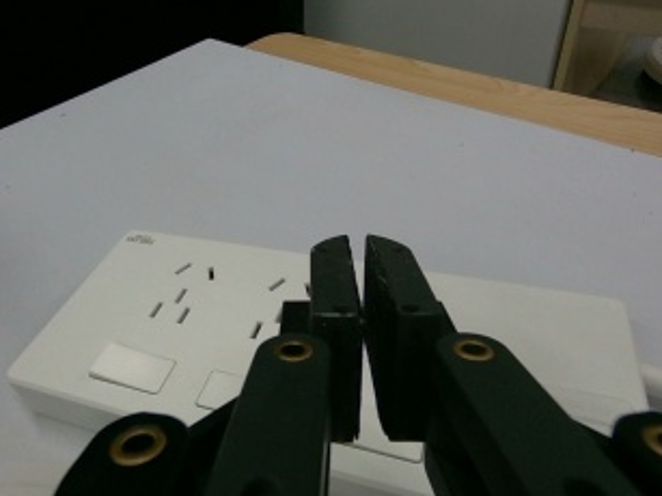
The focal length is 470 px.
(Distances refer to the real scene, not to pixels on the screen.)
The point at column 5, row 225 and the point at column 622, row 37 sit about 1.87m from each other.
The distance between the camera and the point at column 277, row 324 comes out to 0.17m.
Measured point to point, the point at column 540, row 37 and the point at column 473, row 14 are 0.18m apart.
